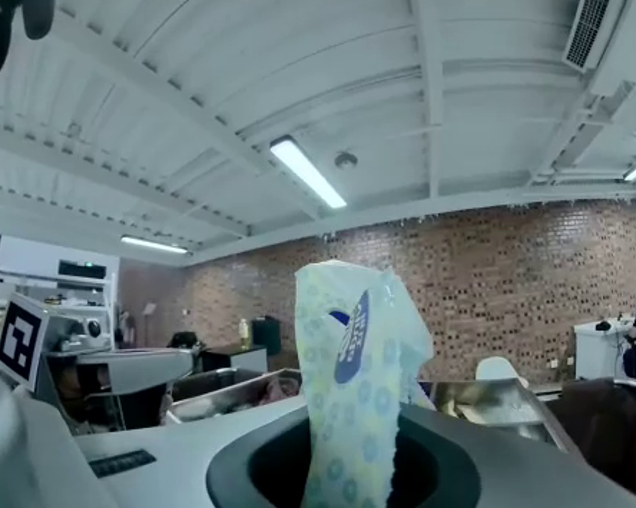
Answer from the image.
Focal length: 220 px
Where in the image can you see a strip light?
(308,175)
